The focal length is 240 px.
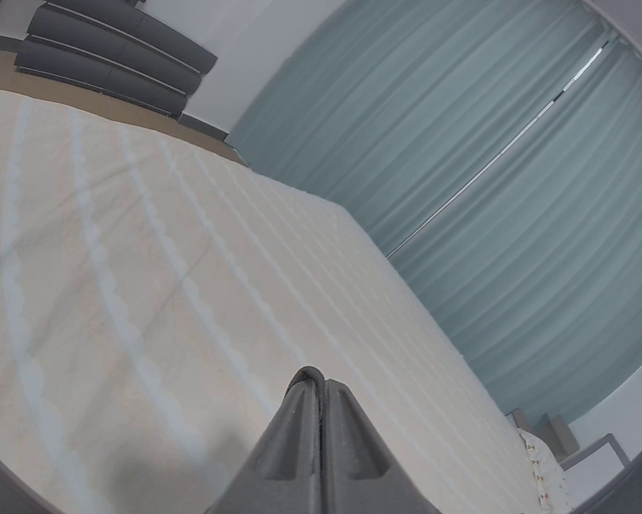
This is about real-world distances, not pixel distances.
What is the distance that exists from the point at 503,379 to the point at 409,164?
4.525ft

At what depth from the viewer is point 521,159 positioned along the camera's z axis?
1.027m

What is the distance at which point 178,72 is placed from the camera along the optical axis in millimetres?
1211

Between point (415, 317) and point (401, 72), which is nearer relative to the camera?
point (415, 317)

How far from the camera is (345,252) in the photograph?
0.677 metres

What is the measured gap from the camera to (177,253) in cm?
23.6

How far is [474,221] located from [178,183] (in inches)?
52.85

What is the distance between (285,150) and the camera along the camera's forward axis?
165.1 cm

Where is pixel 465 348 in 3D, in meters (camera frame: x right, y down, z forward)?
(0.829, 0.522, 1.210)

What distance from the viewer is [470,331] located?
119.9cm

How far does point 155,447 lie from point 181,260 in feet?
0.576

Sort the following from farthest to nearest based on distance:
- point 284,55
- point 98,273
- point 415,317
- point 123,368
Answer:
point 284,55, point 415,317, point 98,273, point 123,368

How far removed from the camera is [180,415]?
0.443 ft

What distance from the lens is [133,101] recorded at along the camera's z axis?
1.143 meters

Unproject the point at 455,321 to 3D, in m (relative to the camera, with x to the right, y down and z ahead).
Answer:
(0.759, 0.361, 1.233)

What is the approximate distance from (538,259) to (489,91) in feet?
3.223

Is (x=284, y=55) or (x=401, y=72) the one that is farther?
(x=284, y=55)

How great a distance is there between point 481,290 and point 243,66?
2.179m

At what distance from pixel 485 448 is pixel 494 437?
0.178 m

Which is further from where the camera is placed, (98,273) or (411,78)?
(411,78)

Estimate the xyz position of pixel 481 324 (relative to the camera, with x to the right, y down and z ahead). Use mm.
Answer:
(896, 374, 1169)

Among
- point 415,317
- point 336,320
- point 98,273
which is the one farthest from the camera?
point 415,317

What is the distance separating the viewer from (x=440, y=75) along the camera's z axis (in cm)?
116.3
